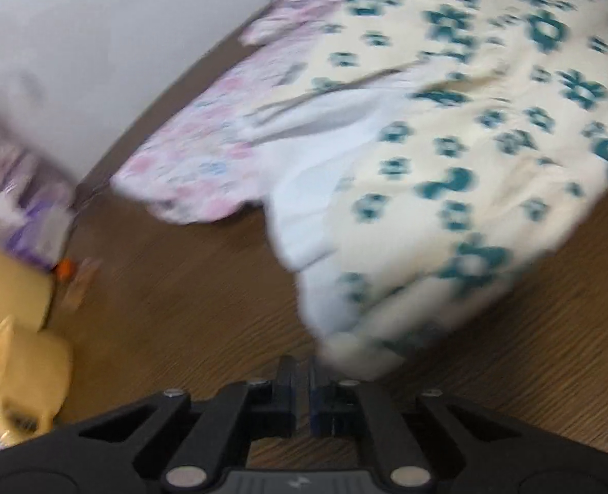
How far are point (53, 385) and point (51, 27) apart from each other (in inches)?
18.49

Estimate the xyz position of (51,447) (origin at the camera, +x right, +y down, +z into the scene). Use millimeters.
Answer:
(-50, 39, 56)

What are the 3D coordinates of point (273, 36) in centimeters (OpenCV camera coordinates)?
(-2.9, -20.8, 33.8)

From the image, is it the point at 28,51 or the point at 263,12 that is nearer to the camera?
the point at 28,51

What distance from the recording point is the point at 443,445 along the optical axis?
68 mm

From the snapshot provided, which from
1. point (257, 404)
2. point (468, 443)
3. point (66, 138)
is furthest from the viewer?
point (66, 138)

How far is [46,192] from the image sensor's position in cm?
50.7

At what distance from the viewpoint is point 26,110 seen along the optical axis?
1.433 feet

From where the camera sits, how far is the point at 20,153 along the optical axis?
0.460m

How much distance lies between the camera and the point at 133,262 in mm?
339

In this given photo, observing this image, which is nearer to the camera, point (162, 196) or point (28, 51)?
point (162, 196)

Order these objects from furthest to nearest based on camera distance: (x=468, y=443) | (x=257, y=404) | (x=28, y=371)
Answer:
1. (x=28, y=371)
2. (x=257, y=404)
3. (x=468, y=443)

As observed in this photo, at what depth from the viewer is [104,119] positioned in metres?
0.514

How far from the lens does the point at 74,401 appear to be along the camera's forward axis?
0.290 m

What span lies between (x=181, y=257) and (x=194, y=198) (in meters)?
0.055

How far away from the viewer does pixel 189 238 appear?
30.3 centimetres

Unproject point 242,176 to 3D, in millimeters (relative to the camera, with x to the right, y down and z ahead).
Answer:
(-42, -49, 262)

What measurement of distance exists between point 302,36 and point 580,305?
314 millimetres

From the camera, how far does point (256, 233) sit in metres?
0.263

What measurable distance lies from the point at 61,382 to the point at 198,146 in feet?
0.832

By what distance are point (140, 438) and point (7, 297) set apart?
0.432 m

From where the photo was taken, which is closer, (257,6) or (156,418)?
(156,418)

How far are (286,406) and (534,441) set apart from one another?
6.1 centimetres
